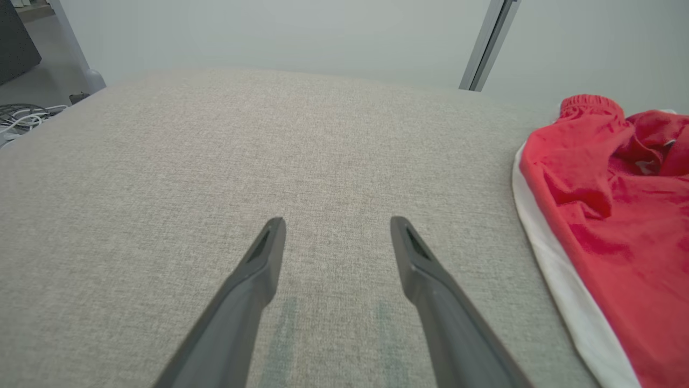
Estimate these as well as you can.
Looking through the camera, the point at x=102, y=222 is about 6.3in away.
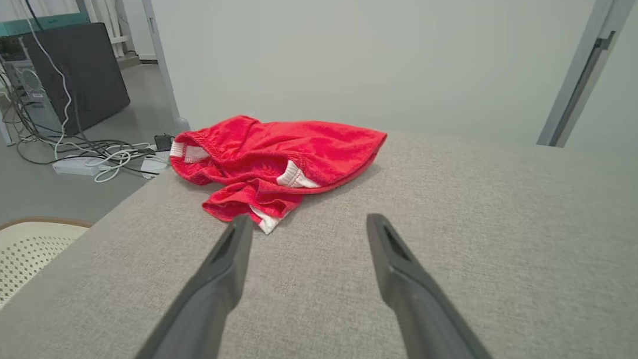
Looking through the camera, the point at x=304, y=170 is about 10.3in away.
